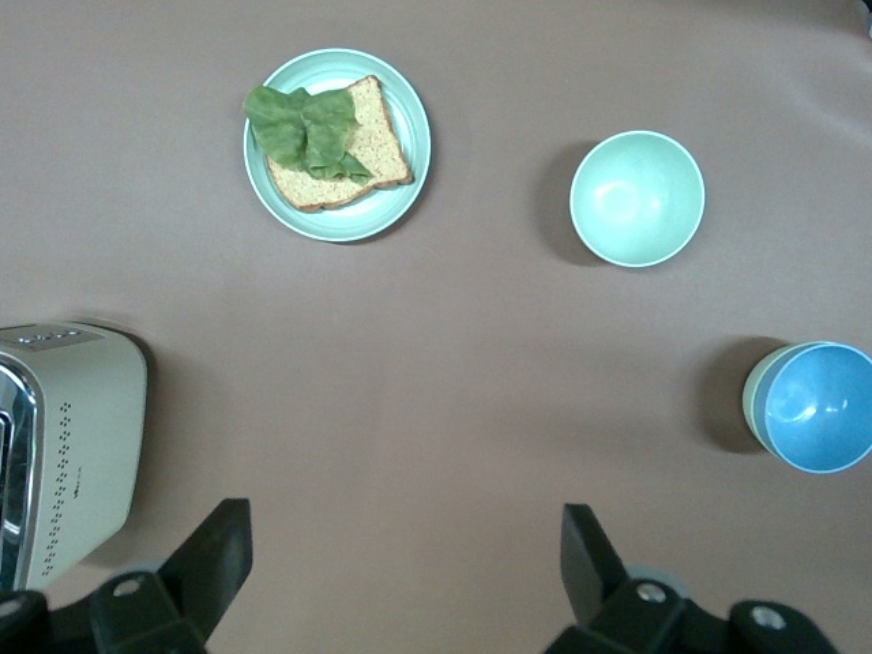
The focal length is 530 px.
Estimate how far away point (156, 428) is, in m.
0.620
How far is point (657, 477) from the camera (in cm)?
61.2
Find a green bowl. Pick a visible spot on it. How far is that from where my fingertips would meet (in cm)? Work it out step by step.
Where the fingertips would meet: pixel (407, 532), depth ≈ 16.4 cm
Green bowl: pixel (636, 196), depth ≈ 57.2 cm
Ahead = object depth - fingertip depth = 57.2 - 16.4 = 40.8 cm
Right of the fingertips ≈ 22.4 cm
Down from the fingertips ≈ -21.0 cm
Distance = sqrt(ahead^2 + right^2 + down^2) = sqrt(40.8^2 + 22.4^2 + (-21.0)^2) = 51.1 cm
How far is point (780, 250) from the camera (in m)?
0.583
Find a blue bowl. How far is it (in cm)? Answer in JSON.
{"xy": [807, 398], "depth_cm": 58.0}
